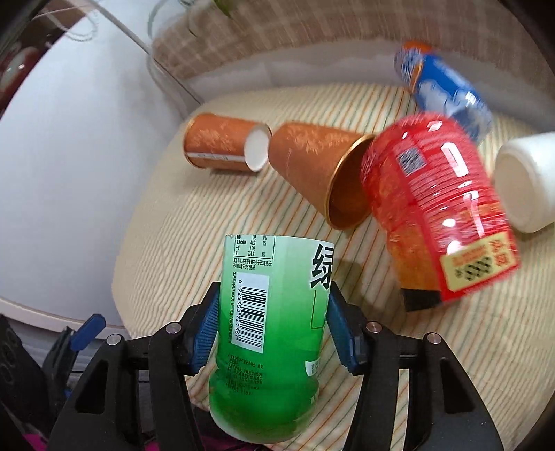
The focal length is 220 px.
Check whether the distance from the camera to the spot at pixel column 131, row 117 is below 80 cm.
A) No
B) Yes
B
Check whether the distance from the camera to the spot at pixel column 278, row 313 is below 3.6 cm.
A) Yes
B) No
B
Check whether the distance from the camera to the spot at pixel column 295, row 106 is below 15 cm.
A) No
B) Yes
A
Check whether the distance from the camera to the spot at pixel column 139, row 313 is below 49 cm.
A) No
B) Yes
B
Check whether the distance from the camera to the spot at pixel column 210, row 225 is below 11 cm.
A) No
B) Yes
A
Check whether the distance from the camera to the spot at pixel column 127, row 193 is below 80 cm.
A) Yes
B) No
A
